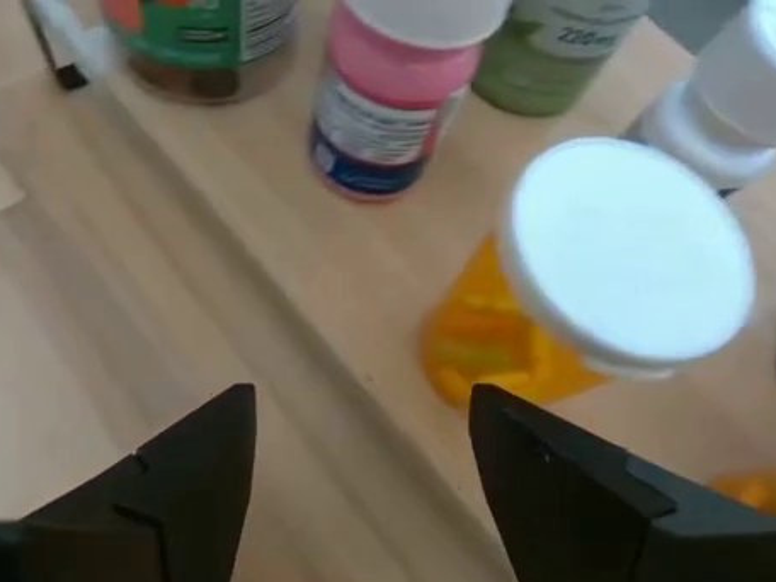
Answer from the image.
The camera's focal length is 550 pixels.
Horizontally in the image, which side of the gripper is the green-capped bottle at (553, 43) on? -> right
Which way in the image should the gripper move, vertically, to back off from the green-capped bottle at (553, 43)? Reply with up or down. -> down
